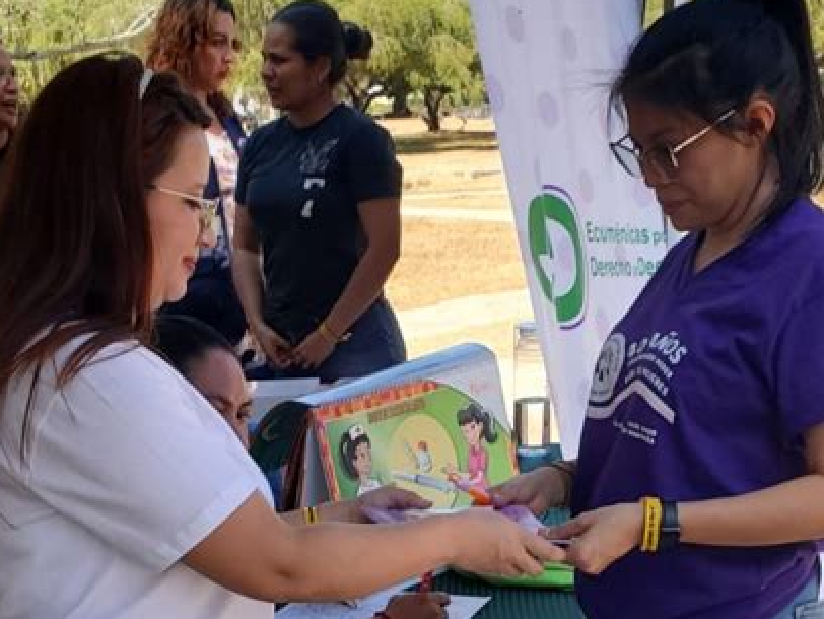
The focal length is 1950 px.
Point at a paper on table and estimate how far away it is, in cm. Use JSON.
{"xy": [372, 609], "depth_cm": 232.1}
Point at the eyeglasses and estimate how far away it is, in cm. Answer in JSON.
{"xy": [658, 153], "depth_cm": 192.3}
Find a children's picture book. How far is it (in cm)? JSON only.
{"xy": [413, 443], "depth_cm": 254.0}
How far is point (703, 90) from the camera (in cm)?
187.3
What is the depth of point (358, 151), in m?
3.27
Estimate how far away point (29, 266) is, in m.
1.70
